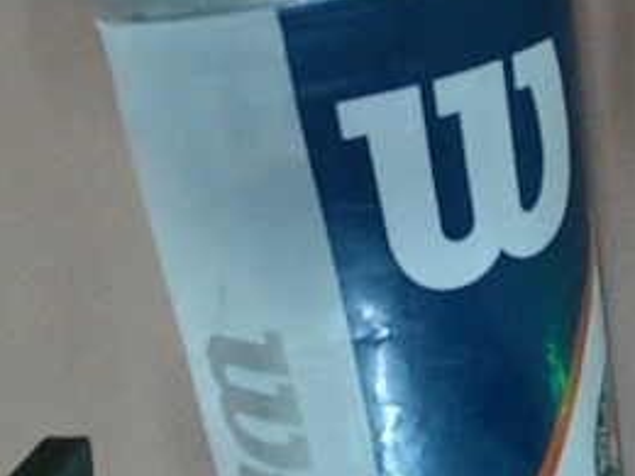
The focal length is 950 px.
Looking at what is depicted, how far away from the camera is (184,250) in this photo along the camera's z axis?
0.141 metres

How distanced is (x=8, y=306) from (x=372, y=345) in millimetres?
120

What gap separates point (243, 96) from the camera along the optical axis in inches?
4.76

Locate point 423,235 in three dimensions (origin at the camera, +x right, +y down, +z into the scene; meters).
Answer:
(0.014, 0.000, 0.127)

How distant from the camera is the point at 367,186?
0.124 meters

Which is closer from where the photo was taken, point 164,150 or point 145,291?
point 164,150

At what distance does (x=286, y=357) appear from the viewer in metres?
0.138

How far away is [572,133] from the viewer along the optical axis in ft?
0.449

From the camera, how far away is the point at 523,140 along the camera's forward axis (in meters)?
0.127

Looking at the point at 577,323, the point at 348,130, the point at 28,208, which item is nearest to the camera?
the point at 348,130

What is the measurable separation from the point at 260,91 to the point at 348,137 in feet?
0.041

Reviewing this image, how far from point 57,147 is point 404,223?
107 mm

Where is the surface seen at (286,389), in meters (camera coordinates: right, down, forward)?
(-0.004, 0.021, 0.140)

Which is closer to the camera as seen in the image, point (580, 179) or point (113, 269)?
point (580, 179)

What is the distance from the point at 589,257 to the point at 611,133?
55 millimetres

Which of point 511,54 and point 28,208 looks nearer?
point 511,54

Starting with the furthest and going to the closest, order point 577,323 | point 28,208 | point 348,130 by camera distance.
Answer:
point 28,208 → point 577,323 → point 348,130

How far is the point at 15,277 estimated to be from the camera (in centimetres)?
22.2

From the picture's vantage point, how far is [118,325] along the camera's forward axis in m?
0.225

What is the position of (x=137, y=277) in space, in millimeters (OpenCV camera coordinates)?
(-39, 8, 219)

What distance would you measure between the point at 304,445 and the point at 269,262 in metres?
0.030

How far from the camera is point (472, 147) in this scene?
0.124 m
